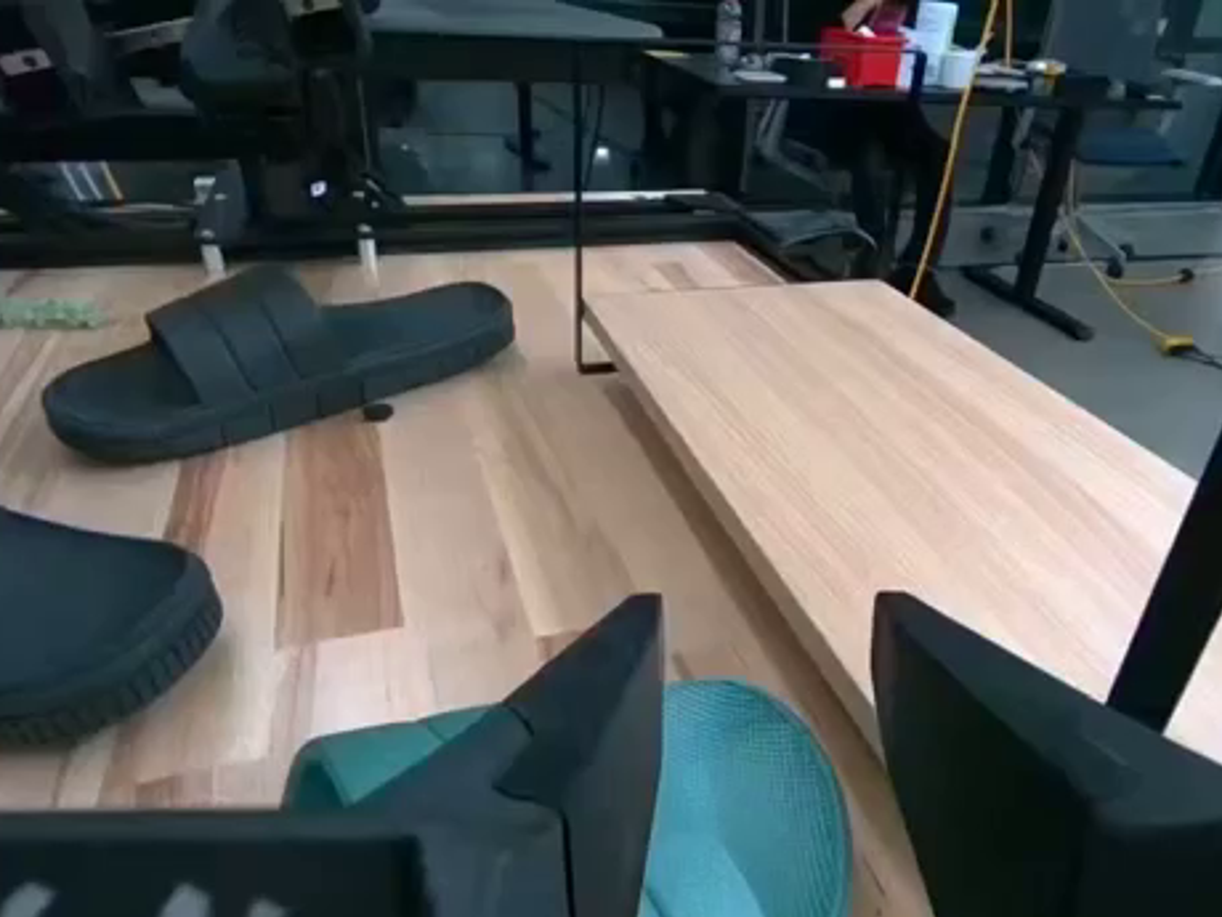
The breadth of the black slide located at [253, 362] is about 0.087 m.
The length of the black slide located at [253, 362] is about 0.236 m.
